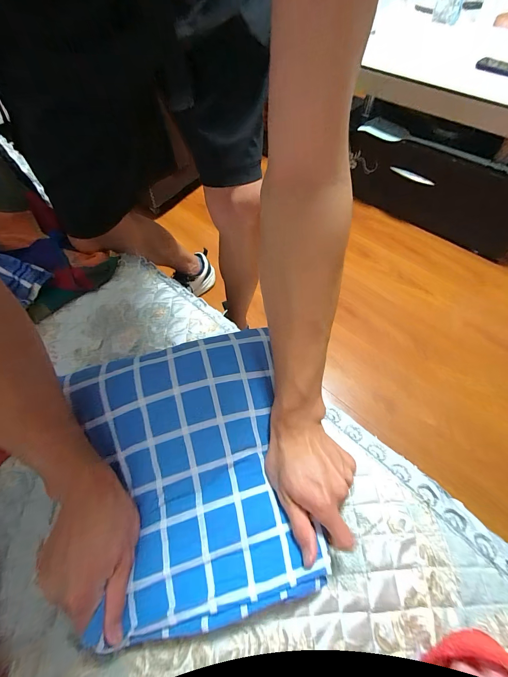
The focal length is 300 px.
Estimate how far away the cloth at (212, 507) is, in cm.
29.8
